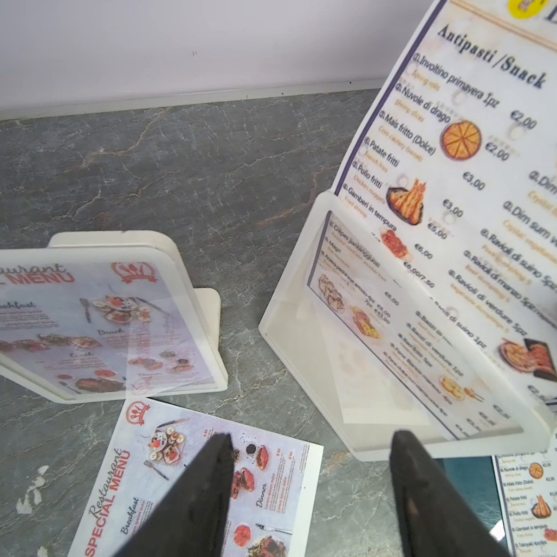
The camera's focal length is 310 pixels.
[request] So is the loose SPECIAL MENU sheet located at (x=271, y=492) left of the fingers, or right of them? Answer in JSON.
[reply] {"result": "left"}
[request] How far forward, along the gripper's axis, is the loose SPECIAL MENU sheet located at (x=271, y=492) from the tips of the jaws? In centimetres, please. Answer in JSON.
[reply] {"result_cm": 12.3}
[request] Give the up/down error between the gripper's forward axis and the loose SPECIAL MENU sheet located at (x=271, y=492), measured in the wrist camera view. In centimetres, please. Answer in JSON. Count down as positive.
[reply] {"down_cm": 23.2}
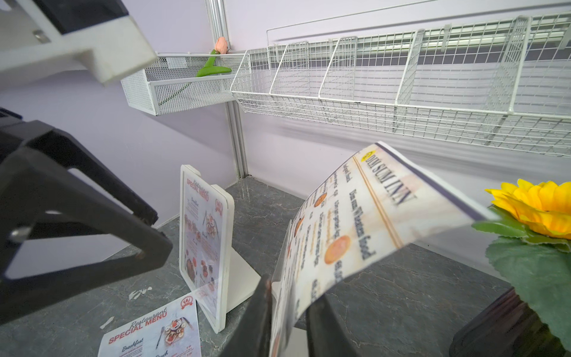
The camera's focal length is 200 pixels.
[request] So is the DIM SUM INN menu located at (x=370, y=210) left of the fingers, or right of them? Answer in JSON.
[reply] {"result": "right"}
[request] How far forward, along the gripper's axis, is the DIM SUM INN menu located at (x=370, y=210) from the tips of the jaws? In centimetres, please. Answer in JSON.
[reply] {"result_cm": 0.8}
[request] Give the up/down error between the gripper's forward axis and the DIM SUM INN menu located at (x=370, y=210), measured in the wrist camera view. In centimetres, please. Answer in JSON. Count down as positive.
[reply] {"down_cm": -3.7}
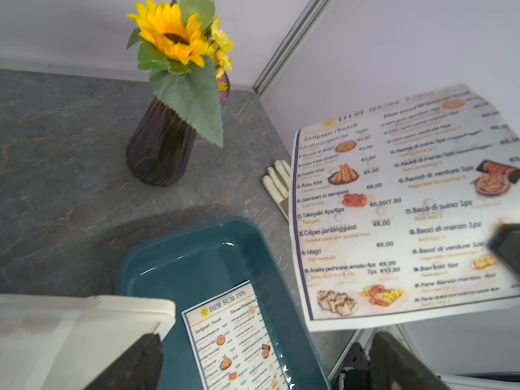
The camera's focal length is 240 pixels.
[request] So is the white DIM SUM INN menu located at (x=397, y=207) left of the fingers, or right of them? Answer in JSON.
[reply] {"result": "right"}
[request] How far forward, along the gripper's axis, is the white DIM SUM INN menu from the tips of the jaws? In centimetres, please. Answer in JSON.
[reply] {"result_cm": 6.6}
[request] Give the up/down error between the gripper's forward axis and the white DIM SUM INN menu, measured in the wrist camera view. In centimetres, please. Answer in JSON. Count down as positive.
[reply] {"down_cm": -2.5}
